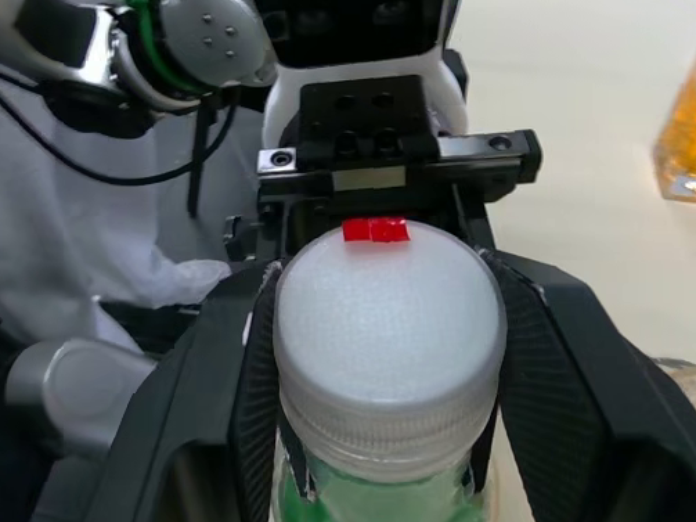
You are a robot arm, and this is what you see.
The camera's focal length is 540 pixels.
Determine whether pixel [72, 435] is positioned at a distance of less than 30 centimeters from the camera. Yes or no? No
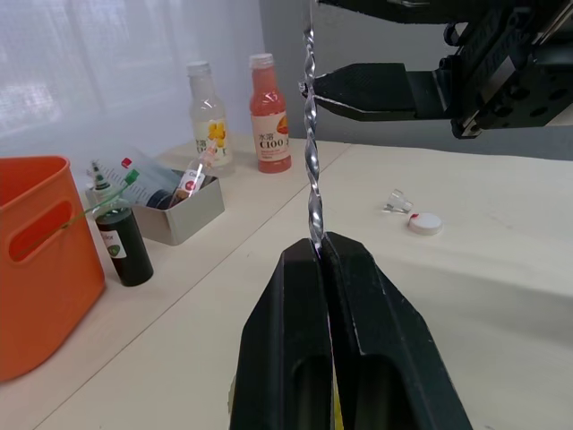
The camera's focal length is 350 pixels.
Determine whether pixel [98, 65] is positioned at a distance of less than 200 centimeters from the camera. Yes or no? Yes
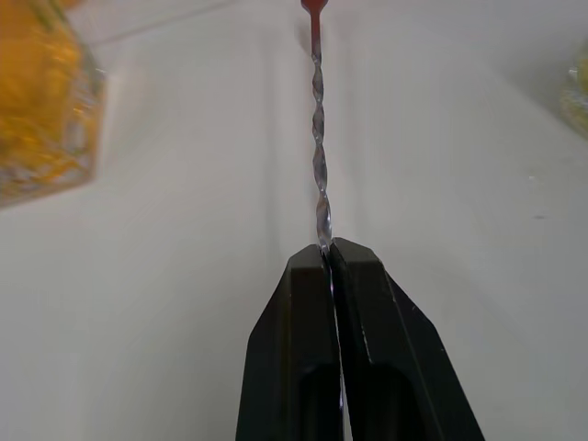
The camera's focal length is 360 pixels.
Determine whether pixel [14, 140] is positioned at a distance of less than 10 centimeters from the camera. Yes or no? No
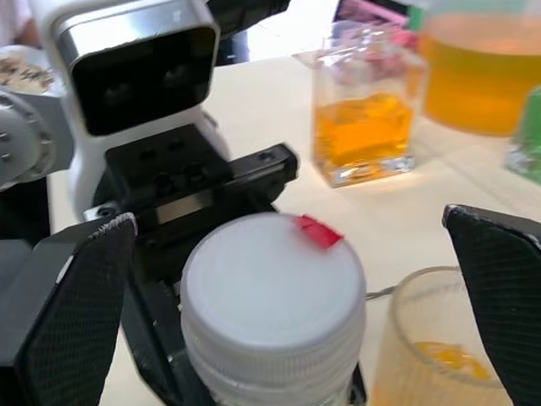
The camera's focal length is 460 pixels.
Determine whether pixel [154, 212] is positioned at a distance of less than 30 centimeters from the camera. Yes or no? Yes
